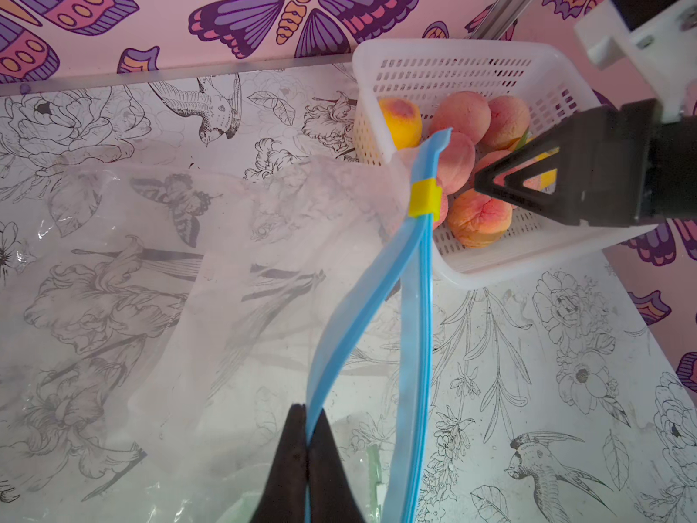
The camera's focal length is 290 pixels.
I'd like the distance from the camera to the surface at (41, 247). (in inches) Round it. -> 9in.
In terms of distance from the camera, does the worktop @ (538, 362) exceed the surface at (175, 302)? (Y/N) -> Y.
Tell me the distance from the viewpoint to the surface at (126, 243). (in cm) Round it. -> 26cm.
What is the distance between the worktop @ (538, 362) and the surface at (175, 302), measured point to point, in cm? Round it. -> 44cm.
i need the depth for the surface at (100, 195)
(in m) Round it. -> 0.26m.
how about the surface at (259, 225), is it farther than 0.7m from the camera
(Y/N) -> N.
